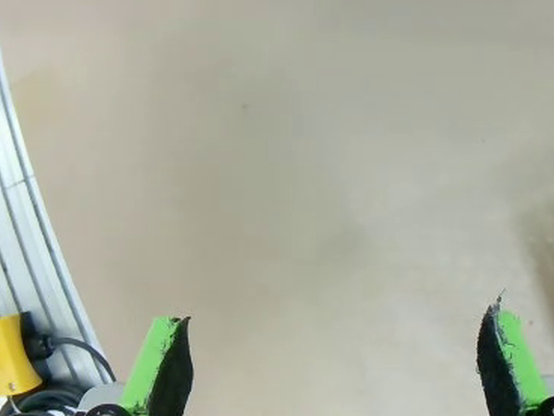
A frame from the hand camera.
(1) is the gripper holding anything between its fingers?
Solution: no, nothing held
(2) Please compute the straight-line distance between the spot at pixel column 411, row 14 and the counter at column 312, row 103. [m]
Solution: distance from the spot at pixel column 411, row 14 to the counter at column 312, row 103 is roughly 0.094 m
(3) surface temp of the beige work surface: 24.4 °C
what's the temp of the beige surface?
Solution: 24.4 °C
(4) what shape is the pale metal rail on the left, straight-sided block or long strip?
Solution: long strip
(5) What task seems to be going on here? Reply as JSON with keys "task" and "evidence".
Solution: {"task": "unclear, no manipulation under way", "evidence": "open fingers over a bare, plain surface"}
